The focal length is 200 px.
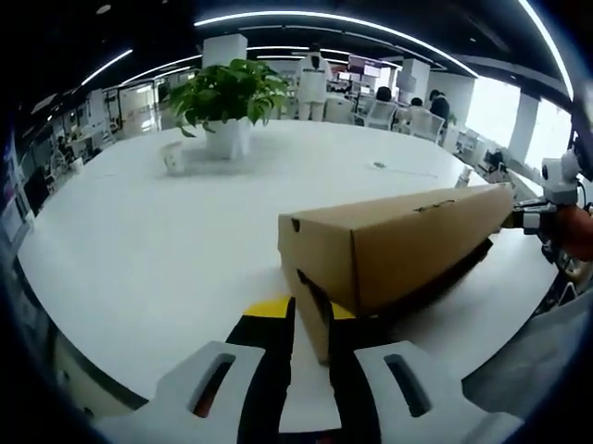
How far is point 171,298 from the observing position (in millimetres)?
205

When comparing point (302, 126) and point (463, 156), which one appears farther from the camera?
point (463, 156)

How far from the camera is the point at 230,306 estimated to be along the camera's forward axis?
0.213 metres

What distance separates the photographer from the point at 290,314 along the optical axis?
0.091 meters

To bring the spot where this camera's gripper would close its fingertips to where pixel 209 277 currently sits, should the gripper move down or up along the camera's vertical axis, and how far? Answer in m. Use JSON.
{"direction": "down", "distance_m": 0.038}

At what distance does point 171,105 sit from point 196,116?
0.088 meters

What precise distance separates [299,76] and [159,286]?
9.587 feet

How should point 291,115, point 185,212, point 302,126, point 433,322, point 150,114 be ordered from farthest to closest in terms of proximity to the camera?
1. point 150,114
2. point 291,115
3. point 302,126
4. point 185,212
5. point 433,322

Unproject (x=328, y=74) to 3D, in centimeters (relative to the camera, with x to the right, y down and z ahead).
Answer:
(34.1, -200.5, 227.9)

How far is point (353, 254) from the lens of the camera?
84 millimetres

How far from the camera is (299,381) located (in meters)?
0.150

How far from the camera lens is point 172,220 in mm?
325

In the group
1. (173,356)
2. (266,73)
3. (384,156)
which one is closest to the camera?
(173,356)

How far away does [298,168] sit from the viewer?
0.519 meters

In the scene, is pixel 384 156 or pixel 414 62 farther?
pixel 414 62

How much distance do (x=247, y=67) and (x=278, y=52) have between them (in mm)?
6662

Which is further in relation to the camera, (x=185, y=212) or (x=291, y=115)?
(x=291, y=115)

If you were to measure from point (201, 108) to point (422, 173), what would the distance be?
72.4cm

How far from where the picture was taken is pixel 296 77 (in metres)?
2.336

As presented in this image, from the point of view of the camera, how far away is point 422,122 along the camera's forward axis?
94.22 inches

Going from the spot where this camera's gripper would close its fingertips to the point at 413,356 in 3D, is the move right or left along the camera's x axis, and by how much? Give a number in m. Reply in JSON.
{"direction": "right", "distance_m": 0.041}

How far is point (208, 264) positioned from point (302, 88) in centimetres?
280.8

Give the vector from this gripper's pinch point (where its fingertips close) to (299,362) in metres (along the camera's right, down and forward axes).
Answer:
(-0.003, 0.109, 0.044)

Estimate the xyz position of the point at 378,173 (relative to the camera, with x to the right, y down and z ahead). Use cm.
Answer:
(21.7, -12.1, 54.2)

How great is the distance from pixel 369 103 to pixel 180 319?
10.376ft

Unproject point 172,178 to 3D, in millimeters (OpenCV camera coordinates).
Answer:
(-369, -102, 454)

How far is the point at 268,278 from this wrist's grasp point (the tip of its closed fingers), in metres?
0.142
